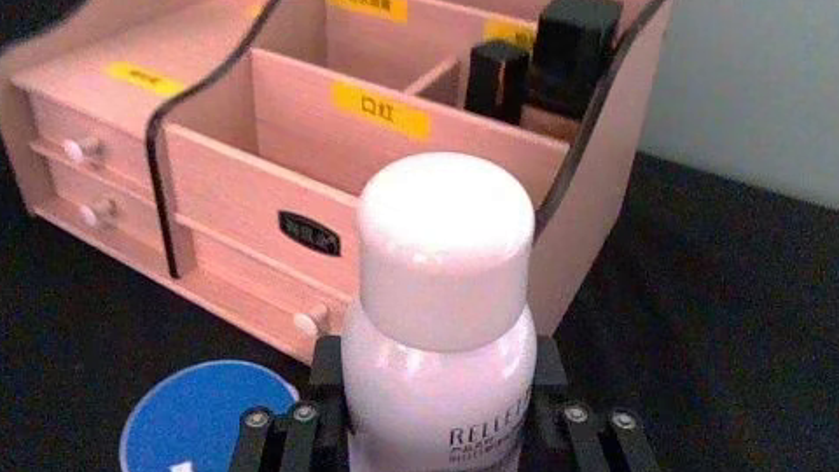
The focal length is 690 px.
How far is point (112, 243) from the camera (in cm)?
35.3
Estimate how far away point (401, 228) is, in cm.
12.0
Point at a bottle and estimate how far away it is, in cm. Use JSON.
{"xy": [439, 329], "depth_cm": 12.4}
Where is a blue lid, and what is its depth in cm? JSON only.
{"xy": [180, 434], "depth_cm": 20.8}
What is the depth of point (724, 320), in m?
0.33
